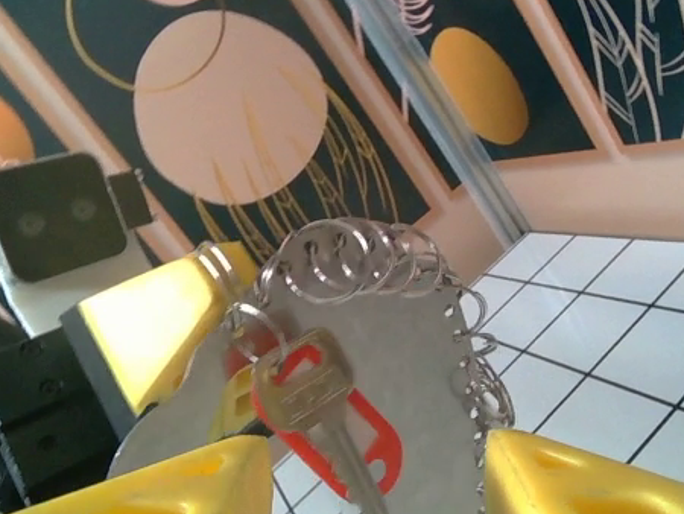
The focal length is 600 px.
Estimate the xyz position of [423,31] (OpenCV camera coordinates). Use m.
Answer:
(0.112, -0.309, 0.809)

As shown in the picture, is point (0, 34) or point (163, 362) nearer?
point (163, 362)

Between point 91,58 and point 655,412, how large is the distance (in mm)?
715

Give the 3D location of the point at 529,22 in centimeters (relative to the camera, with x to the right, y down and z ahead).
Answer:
(20.6, -25.8, 64.3)

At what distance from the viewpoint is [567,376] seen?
58.1 cm

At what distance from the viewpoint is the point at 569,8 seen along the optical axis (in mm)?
587

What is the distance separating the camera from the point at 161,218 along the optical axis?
0.776 meters

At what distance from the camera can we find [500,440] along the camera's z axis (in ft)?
0.279

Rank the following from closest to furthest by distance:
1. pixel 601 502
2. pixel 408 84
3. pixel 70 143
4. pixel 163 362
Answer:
pixel 601 502
pixel 163 362
pixel 70 143
pixel 408 84

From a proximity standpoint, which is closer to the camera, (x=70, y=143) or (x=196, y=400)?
(x=196, y=400)

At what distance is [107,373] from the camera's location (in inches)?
6.38

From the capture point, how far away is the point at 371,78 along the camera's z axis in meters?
0.856

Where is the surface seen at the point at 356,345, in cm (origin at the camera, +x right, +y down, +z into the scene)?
(0.4, 2.1, 14.5)

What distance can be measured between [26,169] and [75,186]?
17mm

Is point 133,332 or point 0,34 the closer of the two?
point 133,332

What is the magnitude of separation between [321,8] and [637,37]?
43.5cm

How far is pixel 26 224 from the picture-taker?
0.212 m

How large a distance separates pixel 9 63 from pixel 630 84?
688 millimetres

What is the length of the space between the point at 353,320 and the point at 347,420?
0.95 inches

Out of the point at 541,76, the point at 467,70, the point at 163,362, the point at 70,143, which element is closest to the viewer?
the point at 163,362

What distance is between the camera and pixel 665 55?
53.4 centimetres

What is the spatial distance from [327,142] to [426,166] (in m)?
0.158

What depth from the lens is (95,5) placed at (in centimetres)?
72.7
